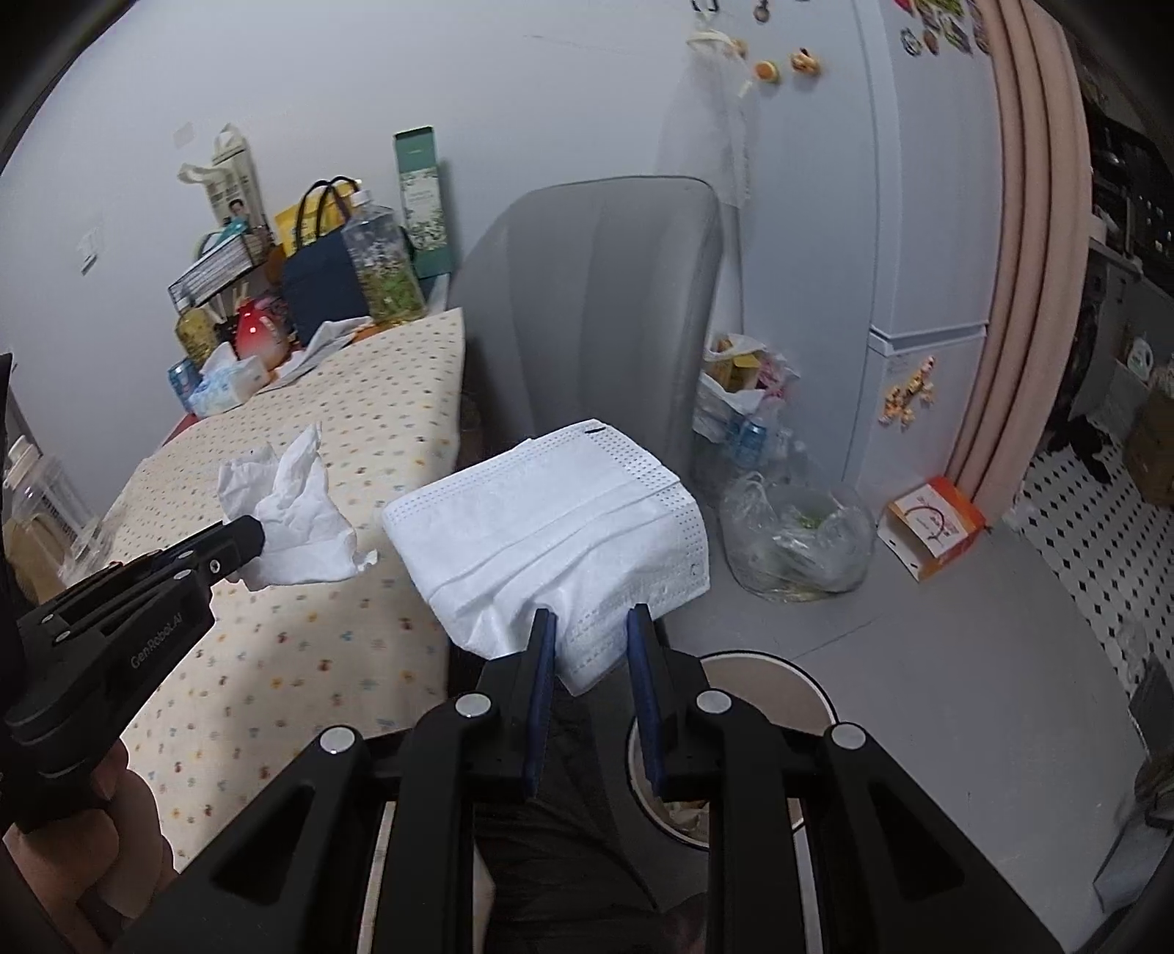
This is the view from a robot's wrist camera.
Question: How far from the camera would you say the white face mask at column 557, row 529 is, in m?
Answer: 0.146 m.

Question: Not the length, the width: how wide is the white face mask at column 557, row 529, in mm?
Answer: 93 mm.

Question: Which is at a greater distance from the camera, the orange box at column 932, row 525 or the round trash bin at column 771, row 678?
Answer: The orange box.

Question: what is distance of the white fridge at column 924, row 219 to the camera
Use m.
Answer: 0.507 m.

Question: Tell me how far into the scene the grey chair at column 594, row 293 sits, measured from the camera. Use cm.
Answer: 51.6 cm.

